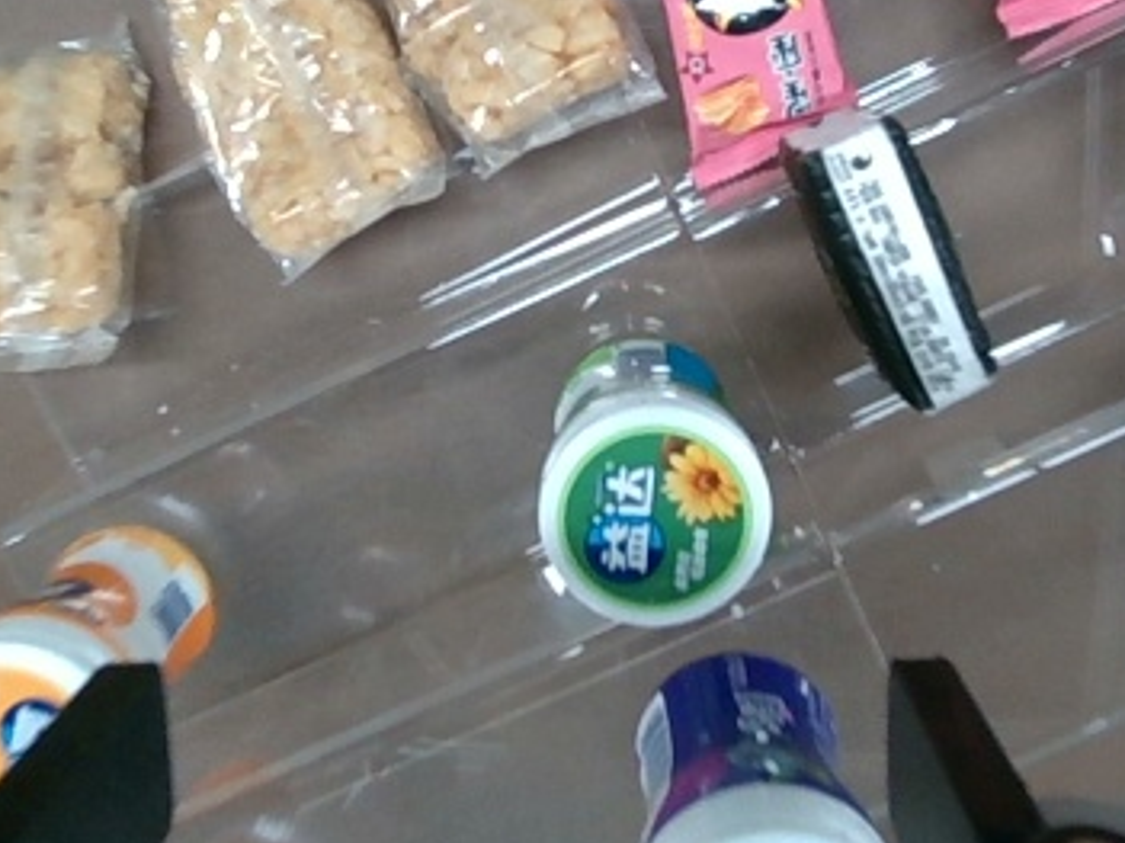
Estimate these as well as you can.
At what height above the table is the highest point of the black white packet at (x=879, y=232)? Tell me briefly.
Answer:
It reaches 14.1 cm.
